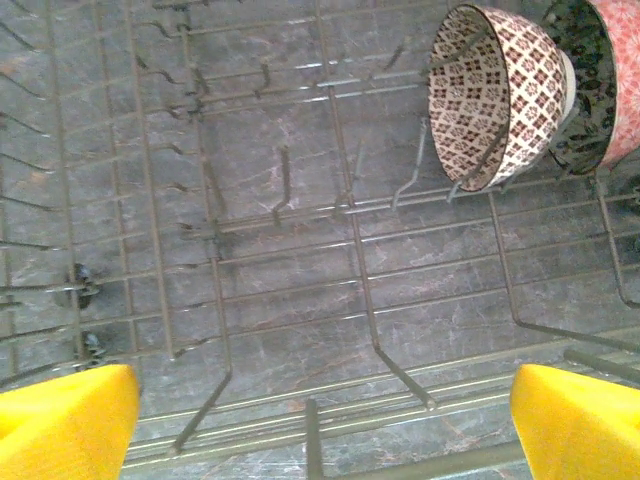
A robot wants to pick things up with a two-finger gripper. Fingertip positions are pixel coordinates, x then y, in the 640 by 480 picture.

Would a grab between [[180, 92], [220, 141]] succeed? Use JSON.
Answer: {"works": true}

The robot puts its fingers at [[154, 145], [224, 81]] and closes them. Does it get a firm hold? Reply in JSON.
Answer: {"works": true}

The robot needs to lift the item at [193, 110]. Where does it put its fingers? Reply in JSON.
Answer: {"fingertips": [[177, 143], [221, 101]]}

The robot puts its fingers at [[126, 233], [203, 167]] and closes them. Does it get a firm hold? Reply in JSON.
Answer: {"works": false, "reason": "slips"}

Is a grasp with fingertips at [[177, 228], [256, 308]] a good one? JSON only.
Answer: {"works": true}

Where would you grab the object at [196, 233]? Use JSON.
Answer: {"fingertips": [[181, 278], [242, 230]]}

